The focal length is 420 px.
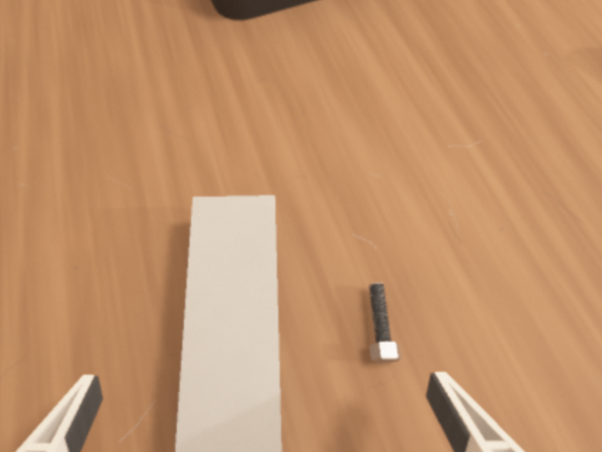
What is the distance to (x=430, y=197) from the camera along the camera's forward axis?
0.193 metres

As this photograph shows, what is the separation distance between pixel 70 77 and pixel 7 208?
0.267 feet

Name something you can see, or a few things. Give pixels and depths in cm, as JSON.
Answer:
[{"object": "bolt", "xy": [381, 328], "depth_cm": 15.7}, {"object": "block", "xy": [230, 338], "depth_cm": 13.8}]

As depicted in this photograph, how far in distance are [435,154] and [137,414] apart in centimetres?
16.7

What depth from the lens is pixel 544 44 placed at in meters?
0.241

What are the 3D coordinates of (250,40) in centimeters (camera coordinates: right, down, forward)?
(-2.9, -10.1, 23.4)

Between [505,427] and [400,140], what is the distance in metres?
0.125

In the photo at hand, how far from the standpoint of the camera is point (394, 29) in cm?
24.3

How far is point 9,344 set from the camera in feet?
0.490

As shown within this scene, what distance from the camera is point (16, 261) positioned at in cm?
16.5

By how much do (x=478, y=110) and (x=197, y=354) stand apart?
0.174 m

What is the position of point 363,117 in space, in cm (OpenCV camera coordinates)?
(2.9, -5.2, 21.2)

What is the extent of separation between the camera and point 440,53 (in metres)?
0.235

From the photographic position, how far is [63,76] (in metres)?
0.215

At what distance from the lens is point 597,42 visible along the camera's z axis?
0.800 feet
